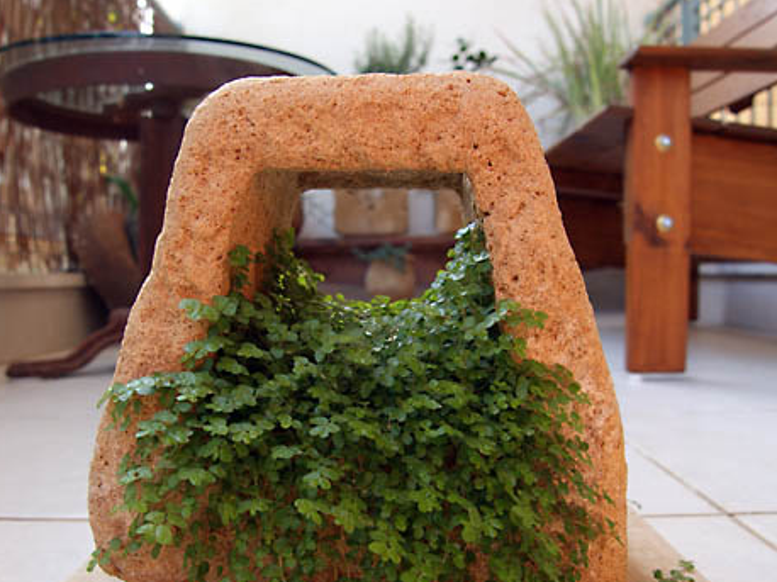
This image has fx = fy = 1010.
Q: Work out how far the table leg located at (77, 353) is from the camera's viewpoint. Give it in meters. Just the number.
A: 1.76
